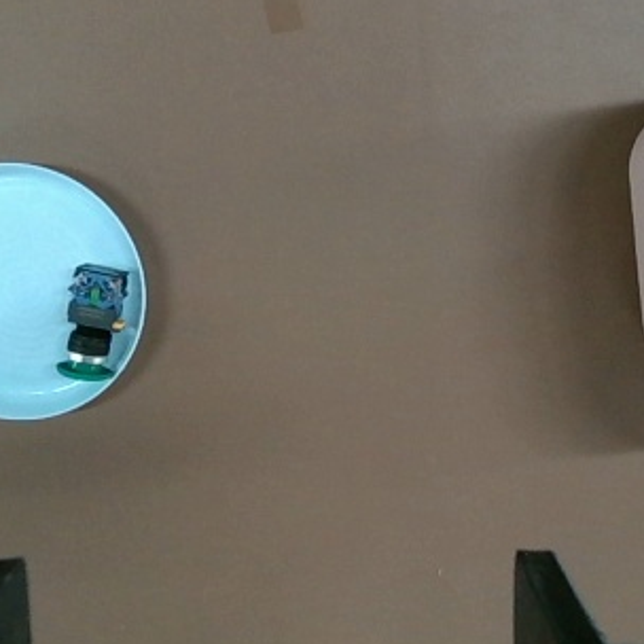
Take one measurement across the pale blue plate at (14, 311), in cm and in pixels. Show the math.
Actual size ~ 18.3 cm
Edge pixels: (14, 164), (14, 418)
Size in the image = 418 - 164 = 254 px
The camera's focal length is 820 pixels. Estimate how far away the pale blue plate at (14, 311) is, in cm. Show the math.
Depth = focal length * actual size / size in the image = 820 * 18.3 / 254 = 59.1 cm
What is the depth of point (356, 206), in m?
0.592
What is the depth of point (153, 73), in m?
0.578
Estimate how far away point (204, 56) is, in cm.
57.6
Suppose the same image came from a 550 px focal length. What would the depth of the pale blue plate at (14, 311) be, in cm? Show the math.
Depth = focal length * actual size / size in the image = 550 * 18.3 / 254 = 39.6 cm
